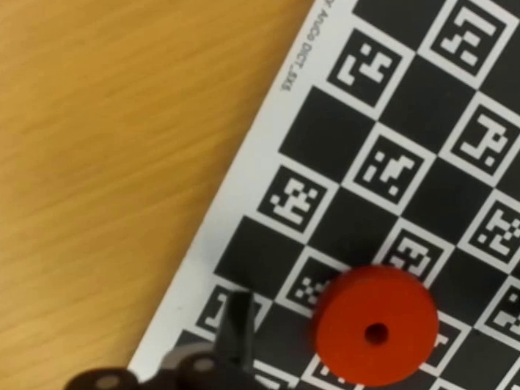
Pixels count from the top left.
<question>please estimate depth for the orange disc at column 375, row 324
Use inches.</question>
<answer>6.2</answer>
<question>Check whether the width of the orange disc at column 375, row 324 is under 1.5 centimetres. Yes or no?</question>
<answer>No</answer>
